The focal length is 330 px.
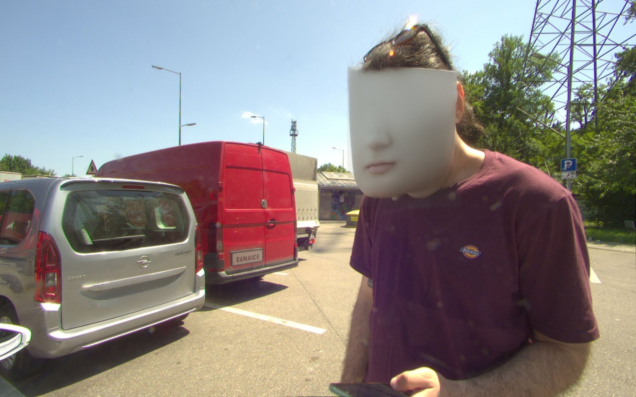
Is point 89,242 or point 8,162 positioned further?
point 8,162

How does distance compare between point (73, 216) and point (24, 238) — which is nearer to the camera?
point (73, 216)

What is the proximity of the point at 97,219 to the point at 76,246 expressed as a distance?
485mm

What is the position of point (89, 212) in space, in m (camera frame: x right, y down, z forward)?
(-2.26, 0.07, 3.20)

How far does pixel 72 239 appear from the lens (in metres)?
2.77

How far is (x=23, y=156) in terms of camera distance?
68372 mm

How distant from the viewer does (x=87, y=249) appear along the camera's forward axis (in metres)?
2.88

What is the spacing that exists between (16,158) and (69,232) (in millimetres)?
87809

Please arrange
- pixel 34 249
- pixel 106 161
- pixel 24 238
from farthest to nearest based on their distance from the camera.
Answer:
1. pixel 106 161
2. pixel 24 238
3. pixel 34 249

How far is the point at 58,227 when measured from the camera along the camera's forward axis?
2761 millimetres

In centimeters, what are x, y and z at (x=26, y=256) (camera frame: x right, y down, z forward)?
(-238, 41, 265)

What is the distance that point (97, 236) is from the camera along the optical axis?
3186 mm

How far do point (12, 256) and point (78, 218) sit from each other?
0.56m

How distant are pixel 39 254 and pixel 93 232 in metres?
0.51

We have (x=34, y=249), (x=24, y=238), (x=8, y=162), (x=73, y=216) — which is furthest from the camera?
(x=8, y=162)

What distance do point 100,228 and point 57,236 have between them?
33 centimetres

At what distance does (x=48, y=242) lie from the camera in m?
2.69

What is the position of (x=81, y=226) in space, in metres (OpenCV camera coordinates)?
(-2.18, 0.19, 3.00)

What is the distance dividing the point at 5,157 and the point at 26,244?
286ft

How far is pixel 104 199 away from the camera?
10.4 ft

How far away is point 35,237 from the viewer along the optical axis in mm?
2677

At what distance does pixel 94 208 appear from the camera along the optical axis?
3.23 meters
